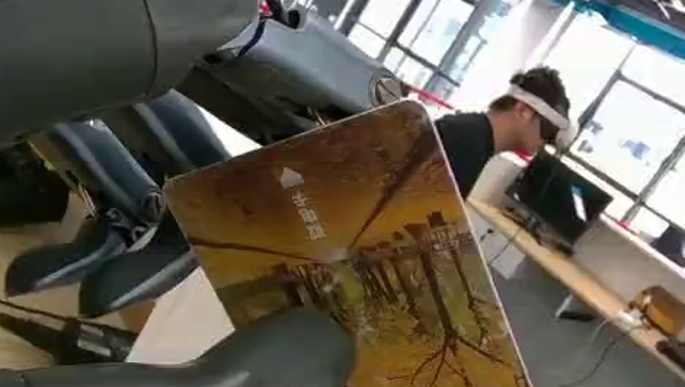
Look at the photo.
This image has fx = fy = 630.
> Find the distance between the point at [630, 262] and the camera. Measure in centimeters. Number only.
256.3
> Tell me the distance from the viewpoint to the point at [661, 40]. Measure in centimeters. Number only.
456.1
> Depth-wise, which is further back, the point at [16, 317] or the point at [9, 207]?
point at [9, 207]
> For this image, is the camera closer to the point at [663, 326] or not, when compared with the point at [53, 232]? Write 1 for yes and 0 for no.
0
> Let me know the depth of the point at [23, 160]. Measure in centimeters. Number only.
75.1
